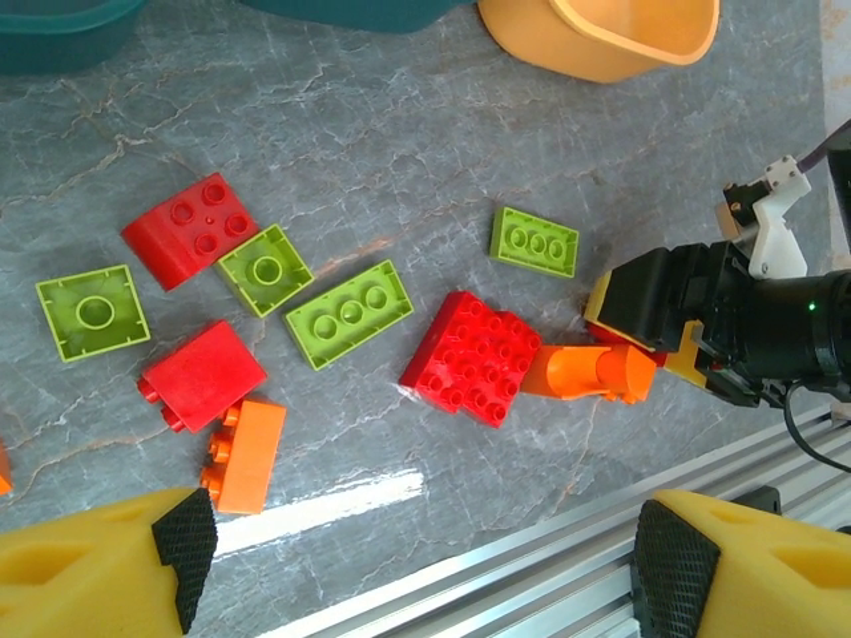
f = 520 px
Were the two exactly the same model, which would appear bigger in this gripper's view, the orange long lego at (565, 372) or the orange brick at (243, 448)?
the orange brick
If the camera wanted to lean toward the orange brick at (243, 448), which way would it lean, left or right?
left
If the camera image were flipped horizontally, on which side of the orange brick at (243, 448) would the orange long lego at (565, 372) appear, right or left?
left
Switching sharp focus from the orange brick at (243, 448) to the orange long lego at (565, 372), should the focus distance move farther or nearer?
farther
